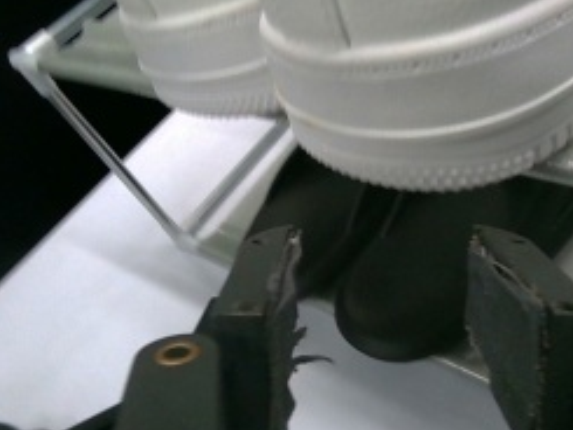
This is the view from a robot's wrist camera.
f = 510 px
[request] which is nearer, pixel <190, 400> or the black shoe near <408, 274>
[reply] pixel <190, 400>
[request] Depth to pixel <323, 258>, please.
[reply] 332 mm
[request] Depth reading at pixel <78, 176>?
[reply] 1228 mm
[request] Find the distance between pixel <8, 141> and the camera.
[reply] 1128 mm
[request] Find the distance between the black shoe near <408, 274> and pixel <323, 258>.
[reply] 59 mm
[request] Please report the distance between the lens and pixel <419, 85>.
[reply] 102 mm
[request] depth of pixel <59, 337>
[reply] 441 mm
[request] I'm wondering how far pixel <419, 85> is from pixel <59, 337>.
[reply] 422 mm
